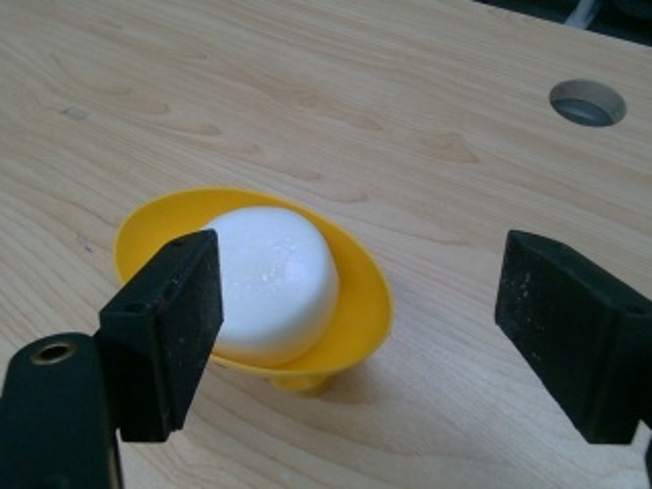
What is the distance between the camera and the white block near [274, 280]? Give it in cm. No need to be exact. It's 17 centimeters away.
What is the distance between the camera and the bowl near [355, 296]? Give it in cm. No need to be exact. Close to 19 centimeters.
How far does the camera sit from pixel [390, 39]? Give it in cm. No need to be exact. Approximately 36 centimeters.
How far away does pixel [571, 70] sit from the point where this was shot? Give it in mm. Roughly 325 millimeters.
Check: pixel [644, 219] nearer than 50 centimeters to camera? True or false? True
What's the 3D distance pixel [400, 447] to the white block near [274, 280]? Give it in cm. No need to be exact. The distance is about 10 centimeters.
